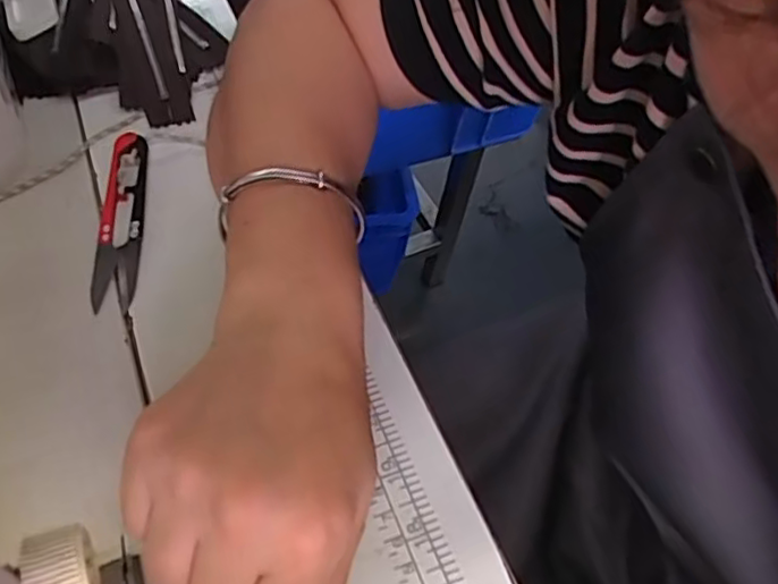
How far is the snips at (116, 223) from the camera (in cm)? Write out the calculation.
Edge pixels: (123, 133), (98, 313)
Physical size: about 9.0 cm
Size in pixels = sqrt((123 - 98)^2 + (313 - 133)^2) = 182 px
Focal length: about 710 px
Depth = focal length * physical size / size in pixels = 710 * 9.0 / 182 = 35.1 cm
